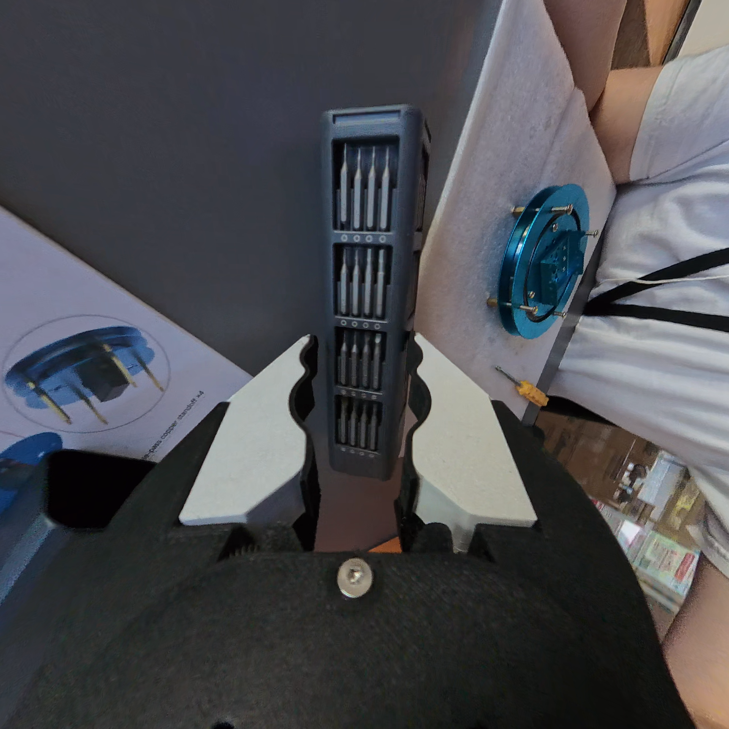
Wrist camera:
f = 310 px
Query: The spot at pixel 118,592 nearer to the lens than the spot at pixel 327,148? Reply YES or NO.
Result: YES
Query: Along the viewing direction, how far away is the spot at pixel 125,381?
Result: 12.1 cm
Query: What distance is the spot at pixel 98,363 from the camera at?
Result: 11.4 cm
Query: Relative to the camera, is the spot at pixel 234,308 nearer than the spot at pixel 24,31? Reply YES or NO.
Result: NO
